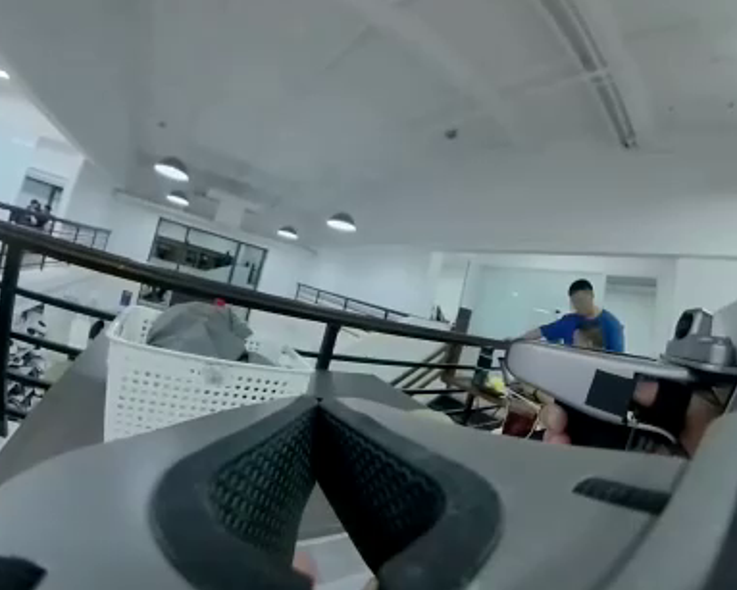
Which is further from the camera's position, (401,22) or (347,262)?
(347,262)

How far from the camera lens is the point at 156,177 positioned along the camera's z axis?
5300mm

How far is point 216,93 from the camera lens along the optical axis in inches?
130.42

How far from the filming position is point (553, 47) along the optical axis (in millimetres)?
1961

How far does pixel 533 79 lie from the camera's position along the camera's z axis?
246.3 cm

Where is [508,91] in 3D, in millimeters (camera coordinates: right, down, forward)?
(1682, -2215, 2745)

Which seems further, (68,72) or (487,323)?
(487,323)

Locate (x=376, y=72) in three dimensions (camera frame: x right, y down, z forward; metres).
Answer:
(0.183, -2.586, 2.851)

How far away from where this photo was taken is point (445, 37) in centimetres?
219.5

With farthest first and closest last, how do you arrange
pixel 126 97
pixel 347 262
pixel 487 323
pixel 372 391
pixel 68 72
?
pixel 347 262
pixel 487 323
pixel 126 97
pixel 68 72
pixel 372 391

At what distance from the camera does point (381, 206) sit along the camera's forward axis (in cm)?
593.5

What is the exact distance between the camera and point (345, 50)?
256.9 cm

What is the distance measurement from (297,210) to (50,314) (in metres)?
7.077

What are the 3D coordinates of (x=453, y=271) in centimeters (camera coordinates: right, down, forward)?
(177.7, -46.1, 612.5)

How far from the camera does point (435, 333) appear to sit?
187.5 centimetres

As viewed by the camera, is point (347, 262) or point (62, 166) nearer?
point (62, 166)

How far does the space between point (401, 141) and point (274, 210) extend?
12.877ft

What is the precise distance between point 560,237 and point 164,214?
25.570 feet

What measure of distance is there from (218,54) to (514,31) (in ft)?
11.101

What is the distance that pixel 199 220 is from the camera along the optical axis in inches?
241.15

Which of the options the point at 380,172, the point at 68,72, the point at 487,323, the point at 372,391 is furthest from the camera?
the point at 487,323

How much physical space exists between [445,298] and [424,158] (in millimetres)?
2829

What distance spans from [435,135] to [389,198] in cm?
199.8
